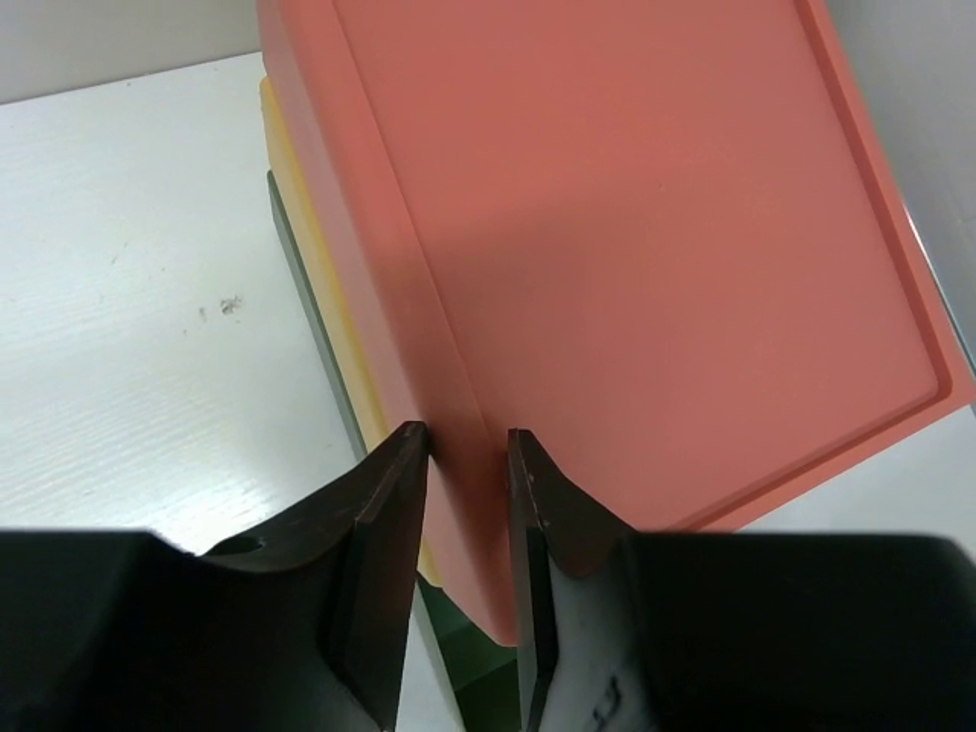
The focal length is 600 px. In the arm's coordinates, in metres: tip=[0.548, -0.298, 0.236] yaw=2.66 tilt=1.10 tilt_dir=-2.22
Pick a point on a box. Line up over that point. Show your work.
Box: at (656, 229)
Spot straight below the gripper: (463, 438)
Error right in the picture ≈ 0.055 m
Error up in the picture ≈ 0.061 m
Picture right, in the arm's axes = (cos(yaw), sin(yaw)) = (cos(2.66), sin(2.66)) = (-0.886, 0.463)
Picture up, in the arm's axes = (-sin(yaw), cos(yaw)) = (-0.463, -0.886)
Move = error right × picture right + error up × picture up = 0.055 × (-0.886, 0.463) + 0.061 × (-0.463, -0.886) = (-0.077, -0.029) m
Goal = tip + move = (0.548, -0.298) + (-0.077, -0.029) = (0.471, -0.327) m
Length of the move = √((-0.077)² + (-0.029)²) = 0.082 m
Already lined up (within 0.02 m)? 0.082 ≥ 0.02, so no
